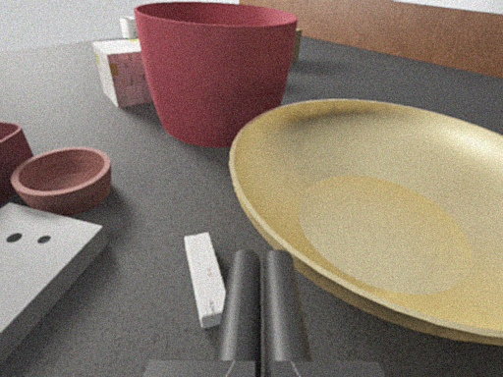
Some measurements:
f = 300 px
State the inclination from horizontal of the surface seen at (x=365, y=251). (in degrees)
0
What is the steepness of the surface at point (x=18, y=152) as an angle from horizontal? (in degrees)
90
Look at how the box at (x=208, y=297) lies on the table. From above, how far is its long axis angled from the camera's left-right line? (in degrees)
72
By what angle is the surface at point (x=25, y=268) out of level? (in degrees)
0
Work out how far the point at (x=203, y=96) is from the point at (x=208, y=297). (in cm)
20.4
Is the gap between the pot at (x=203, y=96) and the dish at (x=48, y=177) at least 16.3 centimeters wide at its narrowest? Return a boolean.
false
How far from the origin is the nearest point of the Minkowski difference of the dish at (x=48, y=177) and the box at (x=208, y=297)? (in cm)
9.1
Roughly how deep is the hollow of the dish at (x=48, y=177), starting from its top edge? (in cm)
2.4
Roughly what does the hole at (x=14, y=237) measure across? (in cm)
1.0
